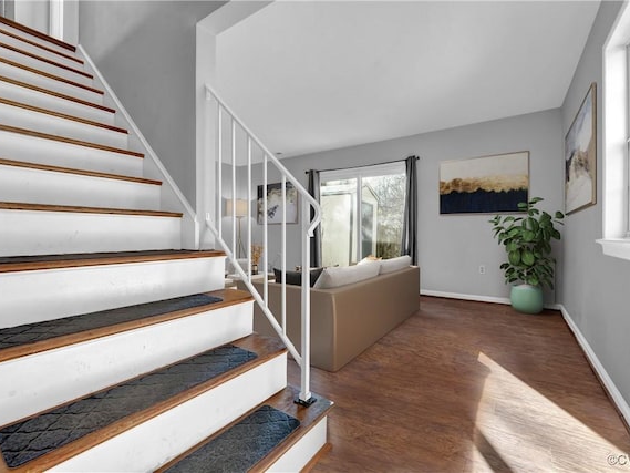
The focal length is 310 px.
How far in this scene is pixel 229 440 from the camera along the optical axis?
1134 mm

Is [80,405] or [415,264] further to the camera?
[415,264]

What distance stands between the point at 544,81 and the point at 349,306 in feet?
10.5

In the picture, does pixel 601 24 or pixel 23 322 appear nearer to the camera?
pixel 23 322

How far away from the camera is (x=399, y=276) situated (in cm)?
329

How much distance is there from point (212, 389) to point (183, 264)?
677 millimetres

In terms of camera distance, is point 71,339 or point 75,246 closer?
point 71,339

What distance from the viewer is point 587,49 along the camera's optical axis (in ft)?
8.31

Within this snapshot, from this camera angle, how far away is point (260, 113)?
4.24m

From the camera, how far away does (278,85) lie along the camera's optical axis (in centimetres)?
342

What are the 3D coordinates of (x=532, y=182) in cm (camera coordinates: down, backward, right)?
(-74, -415, 295)

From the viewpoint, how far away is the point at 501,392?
1.89 metres

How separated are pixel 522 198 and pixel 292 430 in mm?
4401

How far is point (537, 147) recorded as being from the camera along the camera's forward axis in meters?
4.09

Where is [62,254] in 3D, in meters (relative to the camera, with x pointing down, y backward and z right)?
(0.08, -1.46, -1.16)

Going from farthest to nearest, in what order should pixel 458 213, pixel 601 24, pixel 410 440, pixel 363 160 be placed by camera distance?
pixel 363 160 > pixel 458 213 > pixel 601 24 > pixel 410 440

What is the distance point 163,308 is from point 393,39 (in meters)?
2.62

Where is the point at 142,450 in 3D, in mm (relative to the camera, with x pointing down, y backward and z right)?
(644, -945, -519)

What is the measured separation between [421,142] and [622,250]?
12.4ft

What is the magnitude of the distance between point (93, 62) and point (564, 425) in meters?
4.29

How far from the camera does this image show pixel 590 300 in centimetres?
241

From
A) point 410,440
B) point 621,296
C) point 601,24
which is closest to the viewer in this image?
point 410,440

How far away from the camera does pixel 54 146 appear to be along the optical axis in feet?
5.74
